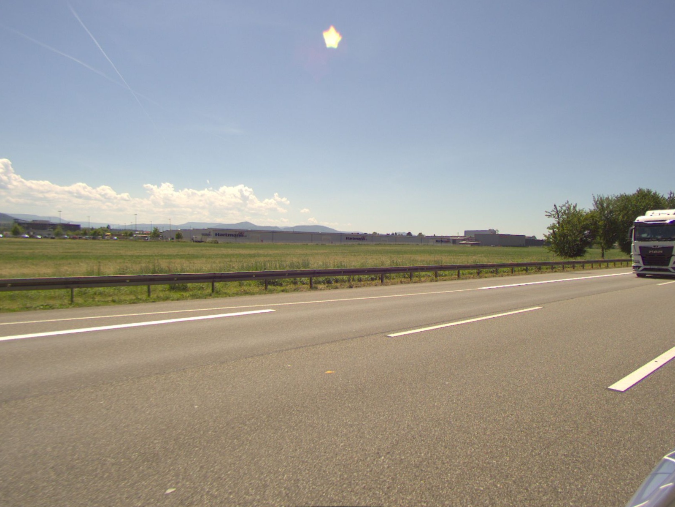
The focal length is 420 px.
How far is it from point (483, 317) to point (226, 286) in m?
10.3

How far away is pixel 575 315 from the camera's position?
31.2 ft

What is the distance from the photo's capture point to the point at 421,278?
19.8m

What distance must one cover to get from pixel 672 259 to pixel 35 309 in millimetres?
28456

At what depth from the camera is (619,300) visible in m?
11.9

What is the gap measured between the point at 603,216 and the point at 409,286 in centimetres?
4218

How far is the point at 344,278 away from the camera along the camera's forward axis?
1948 cm

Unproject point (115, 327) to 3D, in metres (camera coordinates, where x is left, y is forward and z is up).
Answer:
(4.08, 7.77, -1.31)

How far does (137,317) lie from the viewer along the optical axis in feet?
29.5

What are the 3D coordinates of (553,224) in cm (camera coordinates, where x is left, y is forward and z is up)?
(-2367, 4557, 298)

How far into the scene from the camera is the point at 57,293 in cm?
1296

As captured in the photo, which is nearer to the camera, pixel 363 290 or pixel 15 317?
pixel 15 317

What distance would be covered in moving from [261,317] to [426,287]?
8539 millimetres

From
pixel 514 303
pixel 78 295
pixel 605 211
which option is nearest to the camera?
pixel 514 303

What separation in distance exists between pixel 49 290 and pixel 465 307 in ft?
40.5

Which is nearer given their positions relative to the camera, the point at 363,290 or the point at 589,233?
the point at 363,290

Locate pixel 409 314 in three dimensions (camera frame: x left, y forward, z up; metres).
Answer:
(-1.61, 9.37, -1.30)

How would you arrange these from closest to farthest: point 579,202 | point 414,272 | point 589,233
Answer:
point 414,272
point 579,202
point 589,233

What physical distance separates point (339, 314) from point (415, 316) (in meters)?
1.67

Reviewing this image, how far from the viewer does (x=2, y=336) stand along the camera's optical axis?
7.33m

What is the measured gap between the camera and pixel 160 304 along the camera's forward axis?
10.9m

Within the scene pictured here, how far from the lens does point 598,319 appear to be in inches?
346

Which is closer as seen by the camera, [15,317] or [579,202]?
[15,317]
